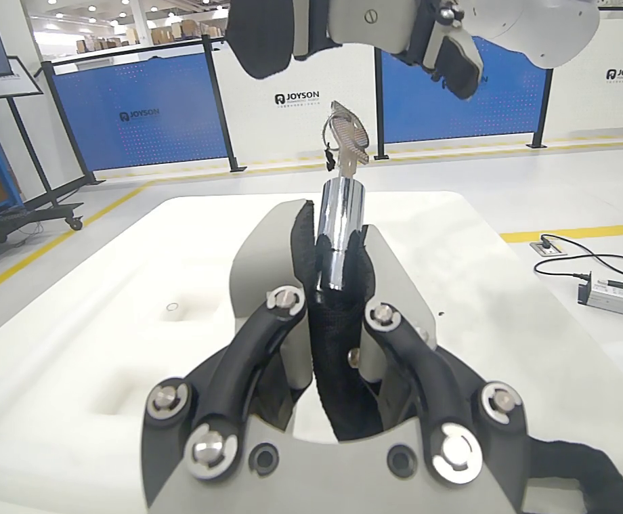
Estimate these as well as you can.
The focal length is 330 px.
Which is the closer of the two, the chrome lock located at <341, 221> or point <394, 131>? Pretty sure it's the chrome lock located at <341, 221>.
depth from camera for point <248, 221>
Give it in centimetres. The camera is 55.1 centimetres from point <248, 221>.
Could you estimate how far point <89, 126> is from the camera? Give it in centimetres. Estimated at 312.3 centimetres.
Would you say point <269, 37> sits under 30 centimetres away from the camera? yes
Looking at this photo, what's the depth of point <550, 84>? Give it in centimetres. 255.2 centimetres from the camera.
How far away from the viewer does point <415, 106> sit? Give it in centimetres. Maybe 272.6 centimetres.
